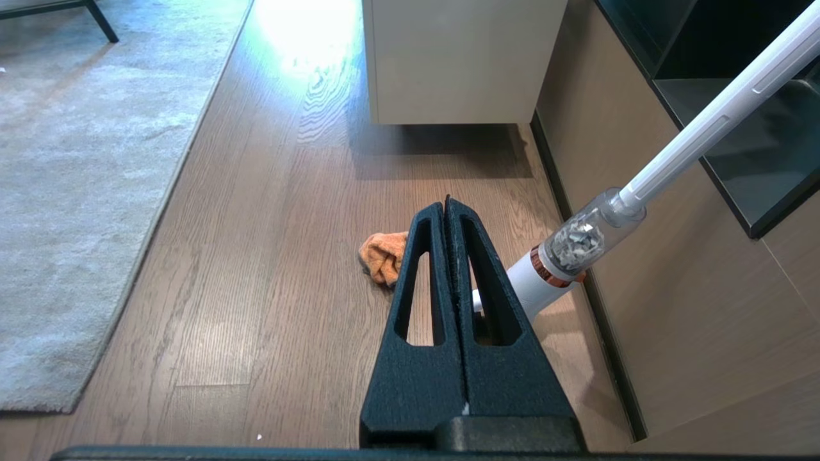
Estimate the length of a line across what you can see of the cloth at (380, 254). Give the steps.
Actual size ≈ 9.9 cm
Endpoints: (374, 282), (386, 233)
Size in the image = √((386 - 374)² + (282 - 233)²) = 50 px
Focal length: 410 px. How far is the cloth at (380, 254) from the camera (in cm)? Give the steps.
Distance from the camera = focal length · actual size / size in the image = 410 · 9.9 / 50 = 81.2 cm
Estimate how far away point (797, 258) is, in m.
0.394
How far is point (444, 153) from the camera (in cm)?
107.1
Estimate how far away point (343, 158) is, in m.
1.048
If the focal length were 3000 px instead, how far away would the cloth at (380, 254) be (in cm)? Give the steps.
Distance from the camera = focal length · actual size / size in the image = 3000 · 9.9 / 50 = 594.0 cm
